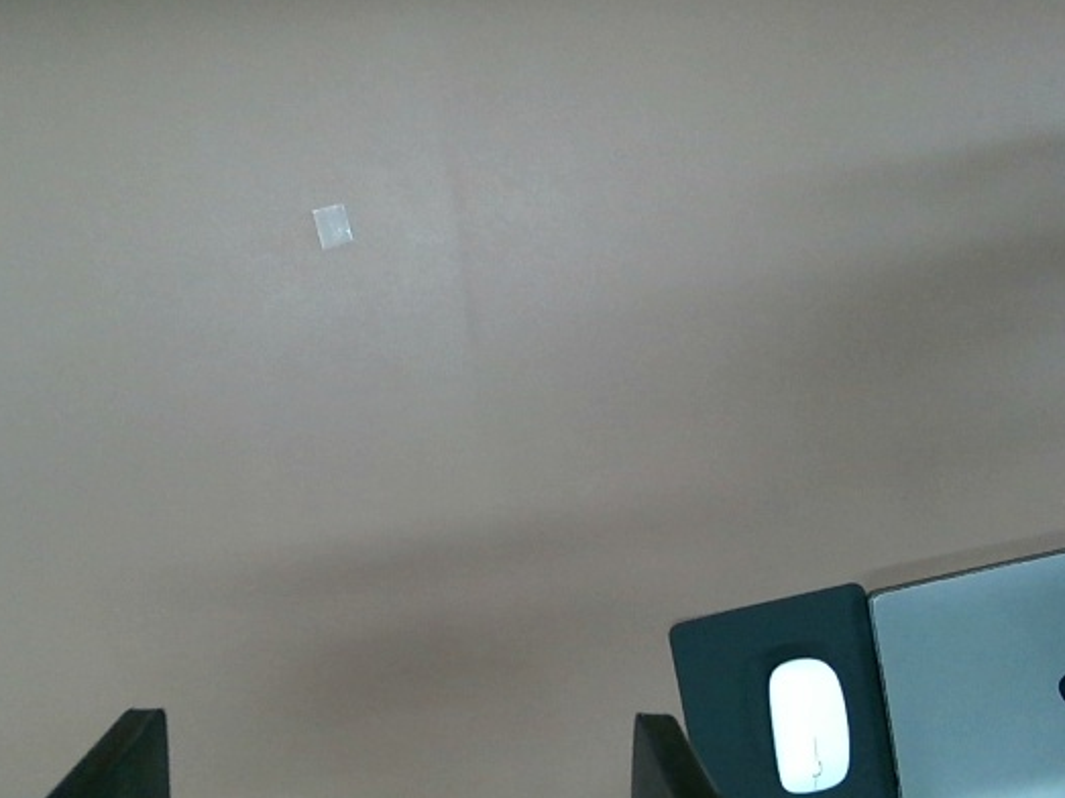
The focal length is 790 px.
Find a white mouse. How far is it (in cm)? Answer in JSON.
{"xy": [809, 719], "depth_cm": 62.7}
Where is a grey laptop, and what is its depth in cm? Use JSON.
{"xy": [978, 648], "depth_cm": 63.0}
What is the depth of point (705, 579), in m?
0.626
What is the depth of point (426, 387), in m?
0.606
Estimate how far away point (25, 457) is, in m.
0.602
